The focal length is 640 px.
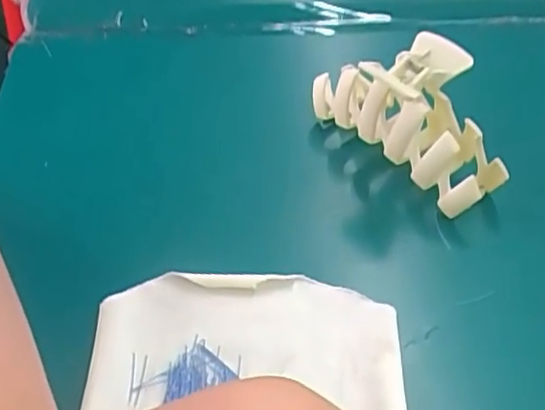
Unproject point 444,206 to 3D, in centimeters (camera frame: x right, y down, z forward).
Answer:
(8.0, 0.1, 29.5)

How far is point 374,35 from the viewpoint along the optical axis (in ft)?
1.38

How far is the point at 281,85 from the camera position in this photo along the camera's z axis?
520 millimetres

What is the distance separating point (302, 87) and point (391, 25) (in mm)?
111

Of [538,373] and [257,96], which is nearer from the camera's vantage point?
[538,373]

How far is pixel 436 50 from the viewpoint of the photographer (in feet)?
0.97

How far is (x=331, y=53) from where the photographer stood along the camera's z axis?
1.464 ft

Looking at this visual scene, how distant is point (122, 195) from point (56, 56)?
20.3 centimetres

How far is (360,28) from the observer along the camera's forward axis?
407 mm

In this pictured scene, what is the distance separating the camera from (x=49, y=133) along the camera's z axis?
0.78 m

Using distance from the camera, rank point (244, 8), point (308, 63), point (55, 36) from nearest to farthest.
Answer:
point (244, 8) → point (308, 63) → point (55, 36)

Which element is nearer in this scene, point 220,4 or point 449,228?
point 449,228

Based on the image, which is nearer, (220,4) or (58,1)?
(220,4)

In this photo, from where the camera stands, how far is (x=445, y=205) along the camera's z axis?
29.5 cm

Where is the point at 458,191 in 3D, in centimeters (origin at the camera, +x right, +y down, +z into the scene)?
(8.4, -0.6, 28.9)

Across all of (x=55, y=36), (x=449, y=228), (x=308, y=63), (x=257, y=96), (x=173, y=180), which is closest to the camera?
(x=449, y=228)

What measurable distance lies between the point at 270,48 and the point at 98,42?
23.4 centimetres

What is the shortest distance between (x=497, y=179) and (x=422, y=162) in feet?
0.12

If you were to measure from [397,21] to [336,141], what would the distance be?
0.420ft

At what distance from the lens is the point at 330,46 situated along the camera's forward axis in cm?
43.4

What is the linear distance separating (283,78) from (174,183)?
0.930 ft

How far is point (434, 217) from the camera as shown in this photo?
308mm

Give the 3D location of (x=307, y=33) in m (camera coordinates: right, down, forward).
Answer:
(0.024, -0.117, 0.435)
